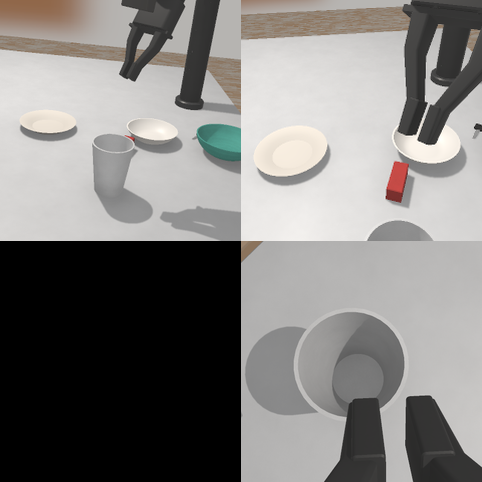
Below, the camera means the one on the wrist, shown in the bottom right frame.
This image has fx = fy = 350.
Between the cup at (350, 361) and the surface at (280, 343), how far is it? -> 7.3 centimetres.
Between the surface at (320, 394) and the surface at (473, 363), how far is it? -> 15.9 centimetres.
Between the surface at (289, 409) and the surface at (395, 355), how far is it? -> 13.0 centimetres.
